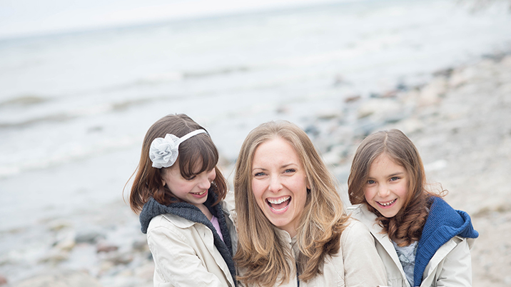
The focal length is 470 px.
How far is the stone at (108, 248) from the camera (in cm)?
732.0
